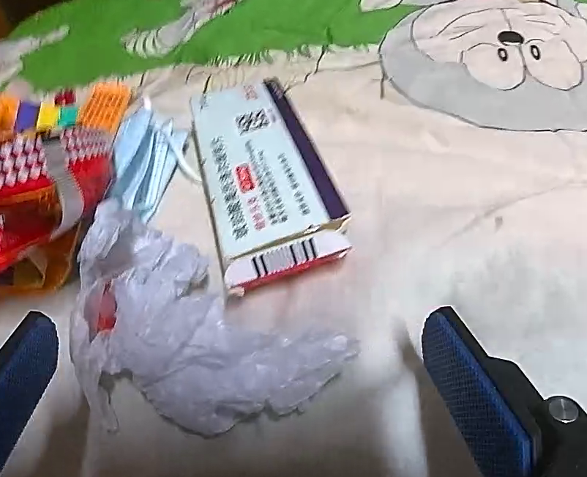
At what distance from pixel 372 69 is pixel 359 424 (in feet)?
0.645

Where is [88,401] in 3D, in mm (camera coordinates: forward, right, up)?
(137, -68, -58)

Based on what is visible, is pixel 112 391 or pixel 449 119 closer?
pixel 112 391

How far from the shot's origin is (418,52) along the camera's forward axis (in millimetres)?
253

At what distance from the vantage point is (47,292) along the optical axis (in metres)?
0.173

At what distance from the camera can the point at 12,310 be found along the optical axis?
0.560ft

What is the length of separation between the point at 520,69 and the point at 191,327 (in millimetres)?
223

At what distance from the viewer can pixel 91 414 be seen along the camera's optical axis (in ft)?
0.439

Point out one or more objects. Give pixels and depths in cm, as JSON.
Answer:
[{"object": "bed", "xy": [569, 232], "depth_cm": 14.6}]

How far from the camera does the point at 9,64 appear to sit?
1.371 feet

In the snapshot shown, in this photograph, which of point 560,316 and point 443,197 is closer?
point 560,316

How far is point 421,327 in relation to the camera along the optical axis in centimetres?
13.7

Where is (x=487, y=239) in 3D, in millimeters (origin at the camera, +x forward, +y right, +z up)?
(153, 70, -2)

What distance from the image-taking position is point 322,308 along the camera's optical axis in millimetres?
149

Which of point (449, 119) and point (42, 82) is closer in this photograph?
point (449, 119)

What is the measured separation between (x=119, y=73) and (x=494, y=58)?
27.1 cm

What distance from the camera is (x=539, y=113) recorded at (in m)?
0.196

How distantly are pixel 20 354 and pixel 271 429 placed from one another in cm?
7.2
